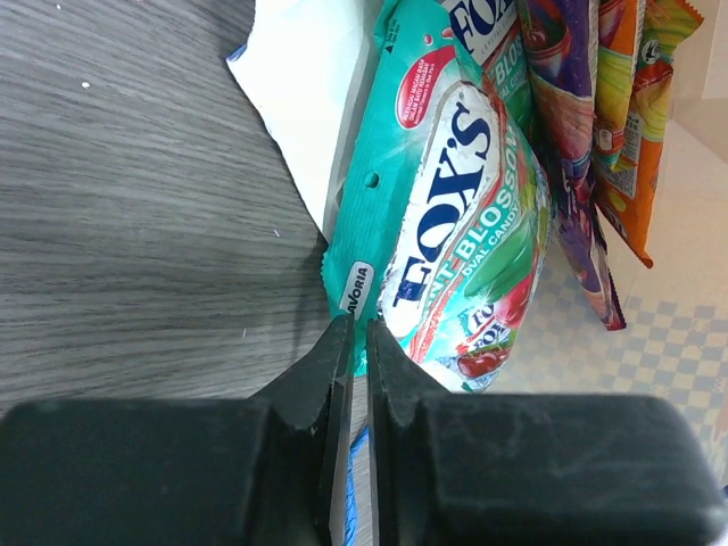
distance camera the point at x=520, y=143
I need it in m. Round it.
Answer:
0.18
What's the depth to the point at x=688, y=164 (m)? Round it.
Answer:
0.34
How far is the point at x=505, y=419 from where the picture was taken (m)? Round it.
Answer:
0.04
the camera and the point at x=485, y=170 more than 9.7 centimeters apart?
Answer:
Yes
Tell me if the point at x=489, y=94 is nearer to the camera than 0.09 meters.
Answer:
No
